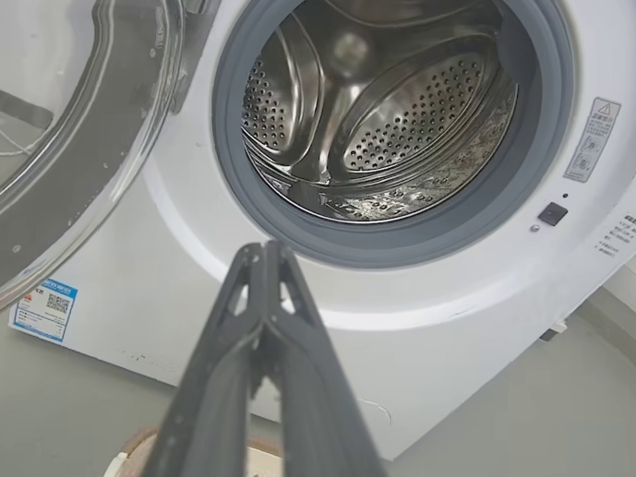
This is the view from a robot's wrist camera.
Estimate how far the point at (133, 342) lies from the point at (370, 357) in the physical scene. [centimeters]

31.3 cm.

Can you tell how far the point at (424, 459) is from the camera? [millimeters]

815 mm.

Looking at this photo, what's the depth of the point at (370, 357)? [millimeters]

598 mm.

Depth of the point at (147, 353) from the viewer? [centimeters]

59.8 cm.

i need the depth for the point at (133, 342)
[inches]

23.0 in.

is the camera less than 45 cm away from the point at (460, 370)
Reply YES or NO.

NO.

